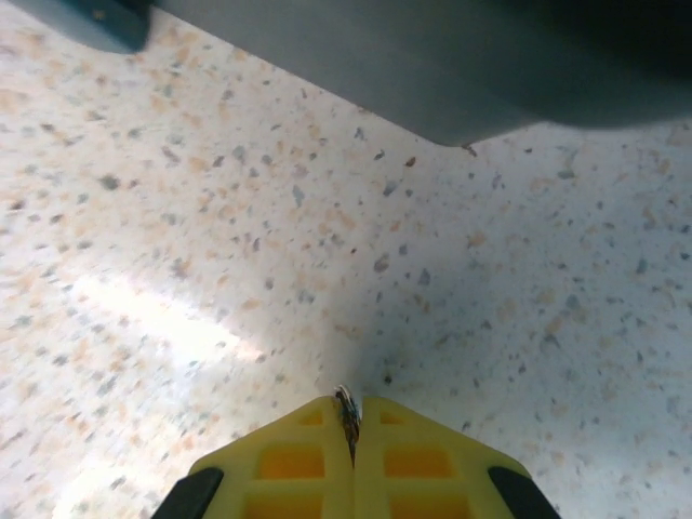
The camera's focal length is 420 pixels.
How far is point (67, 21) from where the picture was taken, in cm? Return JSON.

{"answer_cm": 7.3}

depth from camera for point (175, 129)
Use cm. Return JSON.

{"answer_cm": 9.0}

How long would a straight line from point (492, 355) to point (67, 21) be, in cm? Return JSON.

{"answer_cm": 10.6}

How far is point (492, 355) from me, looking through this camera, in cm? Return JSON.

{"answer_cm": 9.6}

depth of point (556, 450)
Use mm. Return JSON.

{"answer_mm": 100}

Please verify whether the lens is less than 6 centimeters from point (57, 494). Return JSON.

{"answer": false}

